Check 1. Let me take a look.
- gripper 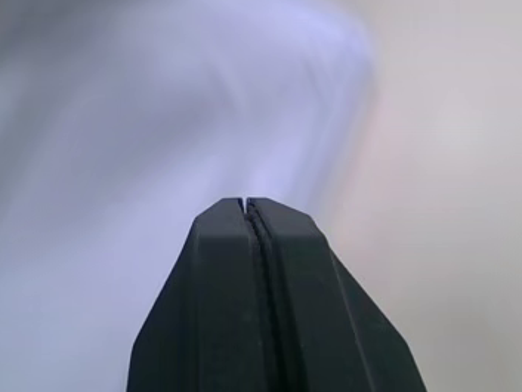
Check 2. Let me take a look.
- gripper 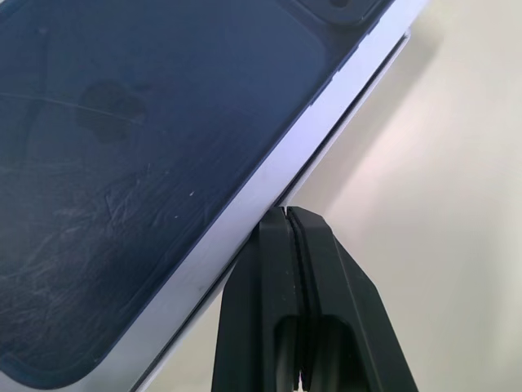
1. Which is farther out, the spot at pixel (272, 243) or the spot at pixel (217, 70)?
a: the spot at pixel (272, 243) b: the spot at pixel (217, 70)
b: the spot at pixel (217, 70)
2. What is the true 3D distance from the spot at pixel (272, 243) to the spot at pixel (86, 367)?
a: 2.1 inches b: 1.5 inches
a: 2.1 inches
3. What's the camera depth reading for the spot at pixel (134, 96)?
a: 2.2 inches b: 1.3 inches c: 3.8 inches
c: 3.8 inches
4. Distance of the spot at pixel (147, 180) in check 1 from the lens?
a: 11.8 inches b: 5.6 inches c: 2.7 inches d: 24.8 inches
b: 5.6 inches
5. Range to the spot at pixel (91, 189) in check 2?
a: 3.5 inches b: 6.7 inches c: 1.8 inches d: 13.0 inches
a: 3.5 inches
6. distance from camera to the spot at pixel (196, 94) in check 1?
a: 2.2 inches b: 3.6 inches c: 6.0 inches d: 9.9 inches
c: 6.0 inches
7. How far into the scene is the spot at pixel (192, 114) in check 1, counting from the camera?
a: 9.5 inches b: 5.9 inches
b: 5.9 inches
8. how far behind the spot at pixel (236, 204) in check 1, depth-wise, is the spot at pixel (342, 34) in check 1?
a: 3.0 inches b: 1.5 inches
a: 3.0 inches
